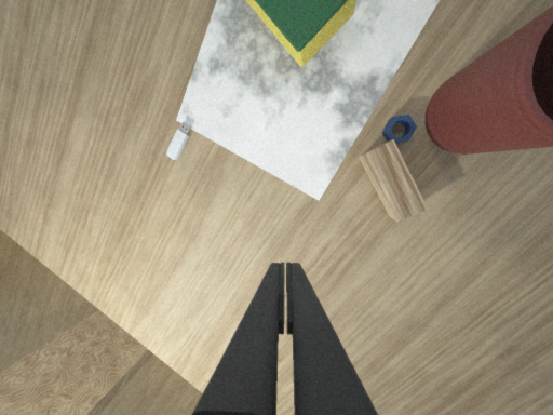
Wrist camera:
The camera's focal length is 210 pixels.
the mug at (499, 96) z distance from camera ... 12.5 centimeters
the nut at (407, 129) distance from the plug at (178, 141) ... 27.2 centimeters
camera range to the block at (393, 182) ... 21.0 centimeters
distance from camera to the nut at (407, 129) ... 21.5 centimeters
